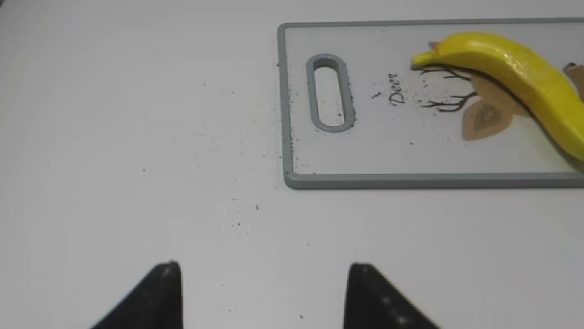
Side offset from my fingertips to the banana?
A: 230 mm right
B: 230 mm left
A

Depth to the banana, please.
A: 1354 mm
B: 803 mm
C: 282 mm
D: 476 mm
D

